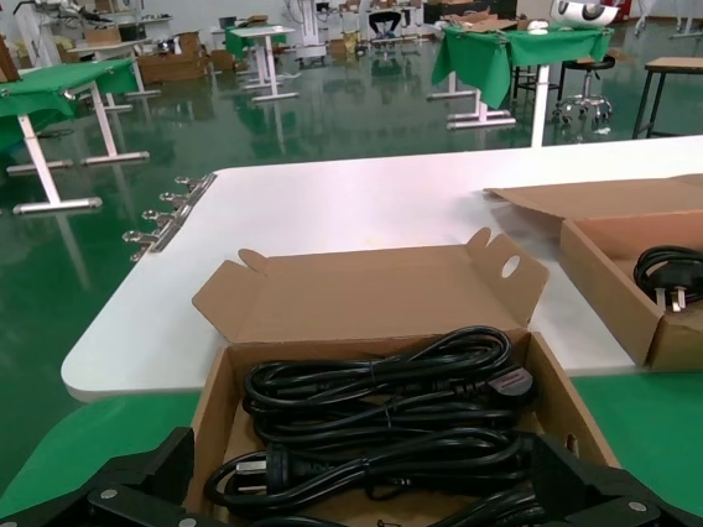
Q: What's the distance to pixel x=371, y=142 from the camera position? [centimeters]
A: 340.2 centimeters
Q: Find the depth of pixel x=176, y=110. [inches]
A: 190.7 inches
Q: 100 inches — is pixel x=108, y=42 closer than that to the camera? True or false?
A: false
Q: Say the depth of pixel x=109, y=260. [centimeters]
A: 222.8 centimeters
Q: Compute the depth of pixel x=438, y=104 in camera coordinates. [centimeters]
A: 416.6 centimeters
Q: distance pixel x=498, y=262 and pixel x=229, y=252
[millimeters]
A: 316 millimeters
